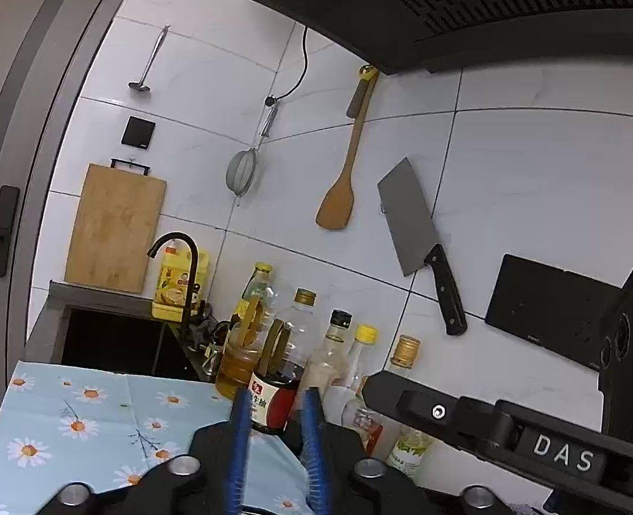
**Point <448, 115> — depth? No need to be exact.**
Estimated at 0.53 m.

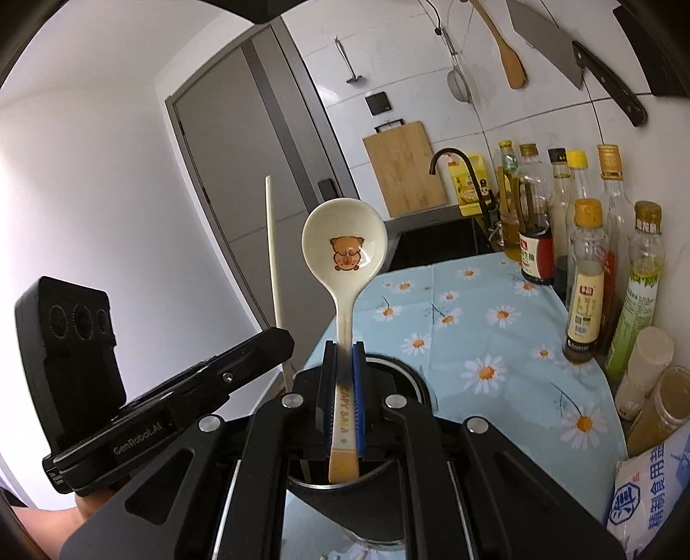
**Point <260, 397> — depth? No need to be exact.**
Estimated at 1.65 m.

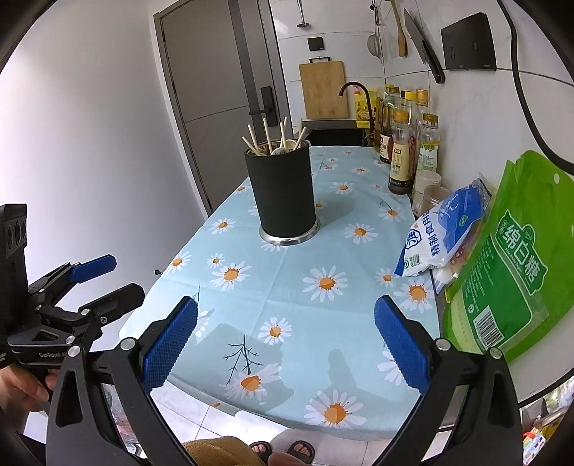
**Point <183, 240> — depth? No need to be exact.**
Estimated at 1.80 m.

